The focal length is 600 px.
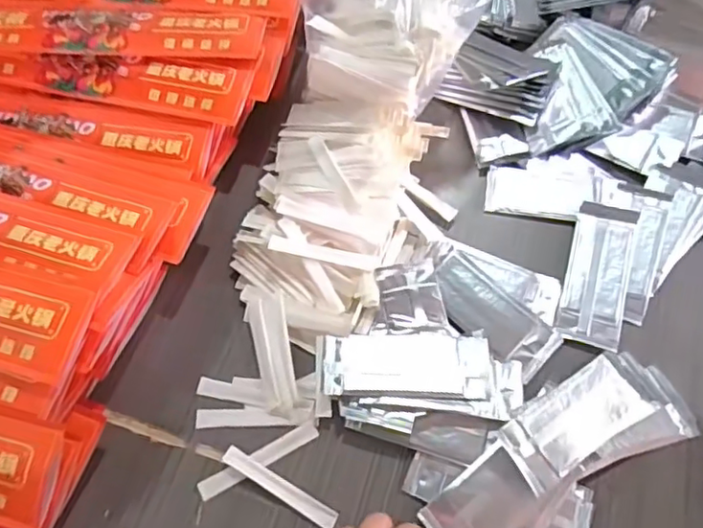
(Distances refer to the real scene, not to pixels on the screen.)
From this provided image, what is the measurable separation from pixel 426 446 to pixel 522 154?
0.285m

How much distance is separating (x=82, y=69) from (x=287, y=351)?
0.330m

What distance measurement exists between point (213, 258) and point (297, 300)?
91 mm

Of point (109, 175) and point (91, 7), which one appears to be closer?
point (109, 175)

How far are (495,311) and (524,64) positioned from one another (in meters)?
0.257

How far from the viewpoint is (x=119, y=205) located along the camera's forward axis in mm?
488

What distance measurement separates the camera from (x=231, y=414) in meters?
0.456

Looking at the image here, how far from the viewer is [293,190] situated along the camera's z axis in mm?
503

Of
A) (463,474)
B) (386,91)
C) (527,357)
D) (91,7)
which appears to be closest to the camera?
(463,474)

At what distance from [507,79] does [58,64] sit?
41.9 centimetres

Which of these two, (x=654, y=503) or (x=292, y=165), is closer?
(x=654, y=503)

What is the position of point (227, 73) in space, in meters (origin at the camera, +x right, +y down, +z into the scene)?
(-0.112, -0.172, 0.537)

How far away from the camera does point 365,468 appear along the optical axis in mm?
435

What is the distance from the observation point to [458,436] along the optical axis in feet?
1.429

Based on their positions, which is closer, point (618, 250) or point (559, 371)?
point (559, 371)

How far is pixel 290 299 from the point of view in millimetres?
484

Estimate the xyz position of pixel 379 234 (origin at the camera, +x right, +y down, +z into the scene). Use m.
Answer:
(0.024, -0.025, 0.495)

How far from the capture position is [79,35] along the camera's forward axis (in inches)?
21.91

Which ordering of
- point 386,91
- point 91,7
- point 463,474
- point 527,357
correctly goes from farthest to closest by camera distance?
point 91,7
point 386,91
point 527,357
point 463,474

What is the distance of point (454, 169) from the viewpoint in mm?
559

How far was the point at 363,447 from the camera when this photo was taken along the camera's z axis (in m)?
0.441

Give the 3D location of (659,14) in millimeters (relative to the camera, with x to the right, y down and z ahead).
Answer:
(296, -239, 566)

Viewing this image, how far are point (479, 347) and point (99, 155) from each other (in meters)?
0.364
